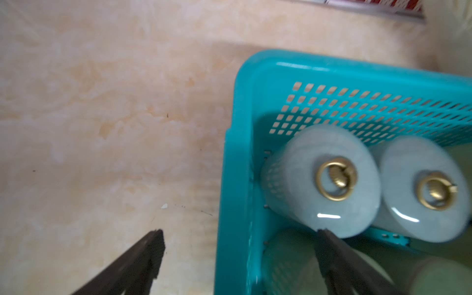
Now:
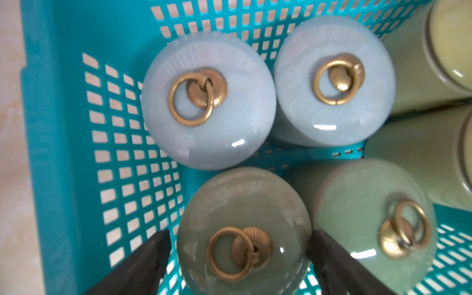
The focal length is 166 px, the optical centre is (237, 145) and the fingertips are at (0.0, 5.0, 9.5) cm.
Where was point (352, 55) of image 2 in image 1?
[447, 176]
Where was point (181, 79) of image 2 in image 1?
[330, 163]
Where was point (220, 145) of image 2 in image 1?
[345, 219]
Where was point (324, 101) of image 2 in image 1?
[423, 203]
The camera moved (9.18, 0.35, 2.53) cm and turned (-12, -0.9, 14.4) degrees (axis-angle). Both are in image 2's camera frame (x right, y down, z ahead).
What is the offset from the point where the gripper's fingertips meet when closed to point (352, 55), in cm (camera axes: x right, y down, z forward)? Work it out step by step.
Same point in image 1: (447, 176)
Lens distortion: small
With the camera's turn undone = (447, 176) rotated by (12, 0.9, -14.4) degrees = (454, 86)
Shift in x = 454 - 352 = 102 px
Pixels from centre = 454 - 237 = 217 px
Depth = (focal length * move right - pixels from centre * move ahead) / shift = (166 * 9.18 - 217 * 2.53) / 102 = (1523.88 - 549.01) / 102 = 974.87 / 102 = 9.6 cm
Right of the camera ≈ 6.7 cm
Down from the camera ≈ -4.8 cm
Offset = (right, down, depth) - fingertips = (6.7, -4.8, 9.6) - (0.0, 5.0, 9.5) = (6.7, -9.8, 0.1) cm
Would the fingertips close on that exact spot? no
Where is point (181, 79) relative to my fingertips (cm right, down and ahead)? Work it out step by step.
Same point in image 1: (330, 163)
Lens distortion: small
With the camera's turn undone = (330, 163) rotated by (12, 0.9, -14.4) degrees = (332, 104)
Shift in x = 332 - 181 = 151 px
Pixels from centre = 332 - 237 = 95 px
Depth = (focal length * move right - pixels from centre * move ahead) / shift = (166 * 9.18 - 95 * 2.53) / 151 = (1523.88 - 240.35) / 151 = 1283.53 / 151 = 8.5 cm
Right of the camera ≈ -2.9 cm
Down from the camera ≈ -3.2 cm
Offset = (right, down, depth) - fingertips = (-2.9, -3.2, 8.5) - (0.0, 5.0, 9.5) = (-2.9, -8.2, -1.0) cm
Would the fingertips close on that exact spot? no
